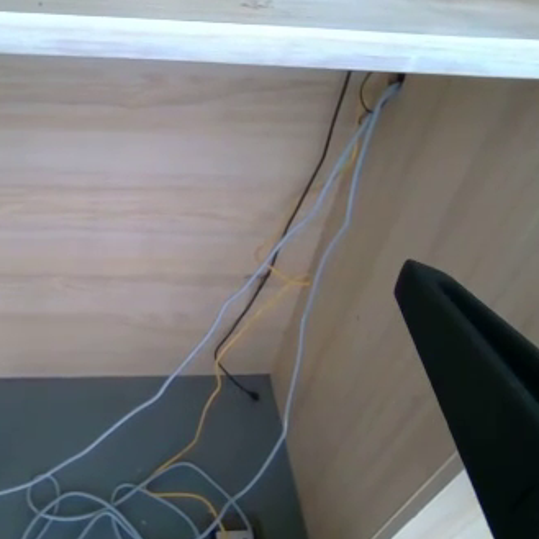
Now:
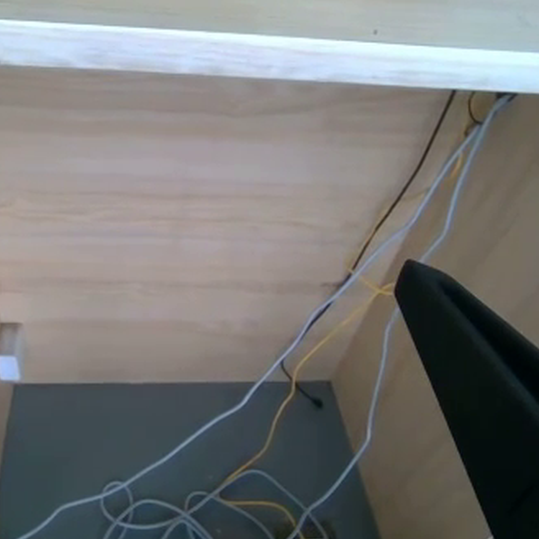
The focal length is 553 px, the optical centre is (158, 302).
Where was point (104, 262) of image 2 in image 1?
[22, 255]
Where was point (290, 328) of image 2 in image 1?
[220, 321]
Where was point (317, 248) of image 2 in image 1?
[234, 240]
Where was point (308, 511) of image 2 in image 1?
[232, 502]
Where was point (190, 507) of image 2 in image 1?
[117, 499]
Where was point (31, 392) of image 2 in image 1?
out of view
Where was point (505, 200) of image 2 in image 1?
[394, 188]
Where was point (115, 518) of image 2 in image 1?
[40, 510]
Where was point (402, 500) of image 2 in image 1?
[321, 491]
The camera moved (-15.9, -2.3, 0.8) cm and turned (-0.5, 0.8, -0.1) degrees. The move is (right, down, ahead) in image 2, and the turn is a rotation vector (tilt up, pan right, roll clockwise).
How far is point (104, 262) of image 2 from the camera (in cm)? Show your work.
Same point in image 1: (22, 255)
Lens distortion: small
Corrected for the turn = (22, 255) rotated by (0.5, -0.8, 0.1) degrees = (14, 250)
Parallax in x = 14 - 104 = -90 px
Pixels from centre = 14 - 158 = -144 px
Depth = (focal length · move right - pixels from centre · move ahead) / parallax = (553 · (-15.9) - (-144) · 0.8) / (-90) = (-8792.7 - (-115.2)) / (-90) = -8677.5 / (-90) = 96.4 cm
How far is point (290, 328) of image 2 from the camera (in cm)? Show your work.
Same point in image 1: (220, 321)
Lens distortion: small
Corrected for the turn = (220, 321) rotated by (0.5, -0.8, 0.1) degrees = (212, 316)
Parallax in x = 212 - 290 = -78 px
Pixels from centre = 212 - 158 = 54 px
Depth = (focal length · move right - pixels from centre · move ahead) / parallax = (553 · (-15.9) - 54 · 0.8) / (-78) = (-8792.7 - 43.2) / (-78) = -8835.9 / (-78) = 113.3 cm
